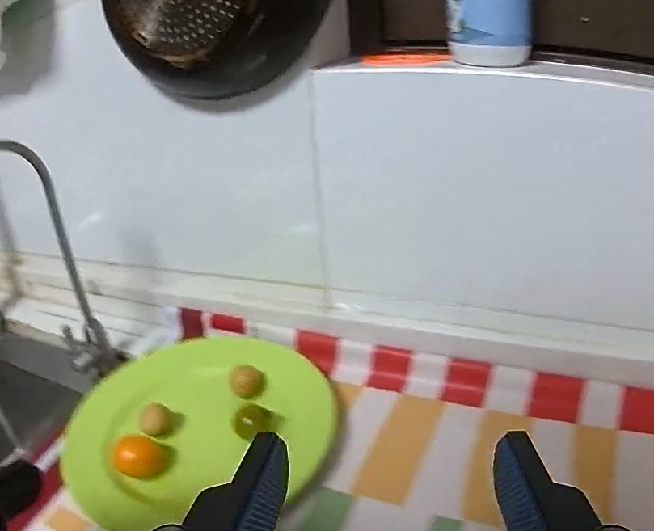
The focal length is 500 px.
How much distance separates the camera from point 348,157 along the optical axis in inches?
14.70

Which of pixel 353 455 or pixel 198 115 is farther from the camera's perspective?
pixel 198 115

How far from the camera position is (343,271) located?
1.381 ft

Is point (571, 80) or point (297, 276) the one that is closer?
point (571, 80)

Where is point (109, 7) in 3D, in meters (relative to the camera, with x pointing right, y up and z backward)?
(-0.188, 0.218, -0.351)

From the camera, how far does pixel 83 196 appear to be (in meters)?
0.517

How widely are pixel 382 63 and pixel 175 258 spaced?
0.283m

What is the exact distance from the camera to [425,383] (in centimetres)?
39.0

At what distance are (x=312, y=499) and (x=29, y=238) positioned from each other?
54.1cm

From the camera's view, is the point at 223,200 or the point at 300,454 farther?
the point at 223,200

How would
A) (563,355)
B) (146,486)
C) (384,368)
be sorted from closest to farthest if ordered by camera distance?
1. (146,486)
2. (563,355)
3. (384,368)

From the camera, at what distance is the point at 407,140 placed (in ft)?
1.142

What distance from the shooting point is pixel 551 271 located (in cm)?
34.5

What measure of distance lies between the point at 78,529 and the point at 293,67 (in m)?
0.369

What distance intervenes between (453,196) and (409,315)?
0.111 m

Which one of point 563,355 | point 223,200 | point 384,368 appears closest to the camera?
point 563,355

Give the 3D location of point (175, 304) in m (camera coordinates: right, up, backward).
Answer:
(-0.158, -0.038, -0.500)

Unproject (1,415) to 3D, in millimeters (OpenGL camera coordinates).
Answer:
(-355, -148, -432)

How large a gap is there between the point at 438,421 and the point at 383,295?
11.5 centimetres

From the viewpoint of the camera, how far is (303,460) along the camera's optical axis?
0.313 meters

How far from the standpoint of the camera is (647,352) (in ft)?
1.072

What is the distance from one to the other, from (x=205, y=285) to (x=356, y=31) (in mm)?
278

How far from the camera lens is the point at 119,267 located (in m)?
0.537
